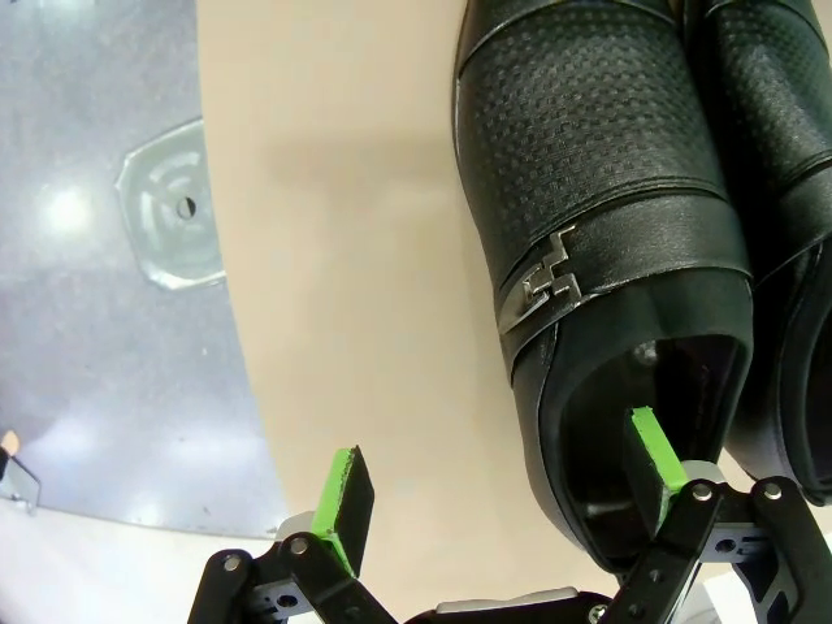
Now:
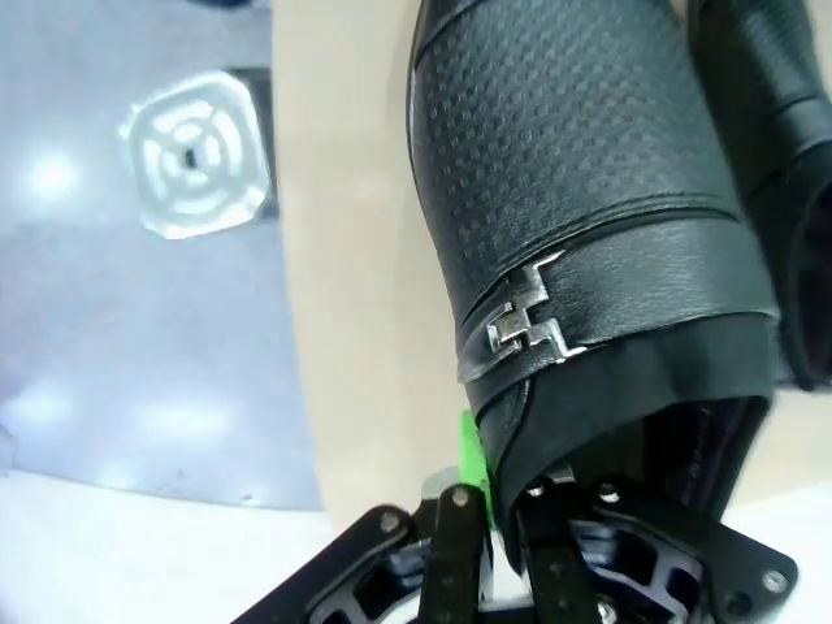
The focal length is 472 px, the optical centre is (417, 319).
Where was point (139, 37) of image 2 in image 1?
[132, 78]
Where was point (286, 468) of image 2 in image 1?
hidden
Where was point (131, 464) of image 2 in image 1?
[157, 501]
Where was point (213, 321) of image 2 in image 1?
[228, 360]
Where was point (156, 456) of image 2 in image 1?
[180, 493]
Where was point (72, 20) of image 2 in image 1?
[64, 64]
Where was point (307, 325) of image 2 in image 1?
[273, 431]
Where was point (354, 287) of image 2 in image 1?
[315, 394]
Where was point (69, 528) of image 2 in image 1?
[98, 562]
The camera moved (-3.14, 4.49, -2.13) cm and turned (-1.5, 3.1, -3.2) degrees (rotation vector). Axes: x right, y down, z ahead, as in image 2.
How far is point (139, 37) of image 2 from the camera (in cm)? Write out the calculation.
In image 1: (132, 78)
Lens distortion: too large to triangulate
Depth: about 93.0 cm
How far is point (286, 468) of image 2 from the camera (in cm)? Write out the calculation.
In image 1: hidden, so can't triangulate
Depth: about 143.4 cm
